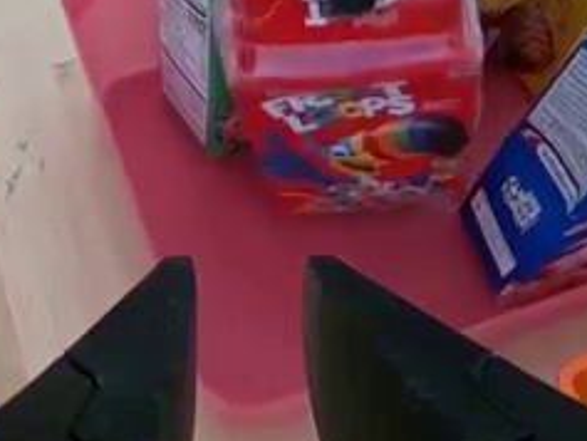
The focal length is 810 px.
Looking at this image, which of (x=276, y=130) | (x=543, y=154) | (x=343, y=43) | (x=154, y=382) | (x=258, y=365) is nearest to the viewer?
(x=154, y=382)

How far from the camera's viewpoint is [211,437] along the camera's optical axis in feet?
0.97

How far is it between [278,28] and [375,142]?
0.06 m

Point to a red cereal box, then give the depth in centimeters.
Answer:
(352, 75), 22.6 centimeters

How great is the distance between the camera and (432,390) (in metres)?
0.07

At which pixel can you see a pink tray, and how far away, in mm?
(243,286), 324 mm

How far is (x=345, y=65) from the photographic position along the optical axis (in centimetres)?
22.5

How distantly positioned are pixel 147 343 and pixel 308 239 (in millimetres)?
259

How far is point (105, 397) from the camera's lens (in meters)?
0.07

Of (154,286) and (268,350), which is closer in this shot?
(154,286)

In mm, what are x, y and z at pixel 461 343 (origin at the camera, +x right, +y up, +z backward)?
(16, -12, -83)

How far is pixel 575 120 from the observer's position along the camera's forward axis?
25.9 centimetres

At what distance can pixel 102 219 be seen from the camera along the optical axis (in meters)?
0.33

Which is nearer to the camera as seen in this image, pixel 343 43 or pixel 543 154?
pixel 343 43

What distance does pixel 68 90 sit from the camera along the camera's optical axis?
354 mm

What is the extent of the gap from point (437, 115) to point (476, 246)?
0.10 m

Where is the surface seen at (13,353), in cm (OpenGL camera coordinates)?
(-10.6, -5.1, -29.8)

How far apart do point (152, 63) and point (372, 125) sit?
148mm

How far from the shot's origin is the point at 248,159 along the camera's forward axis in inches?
13.75
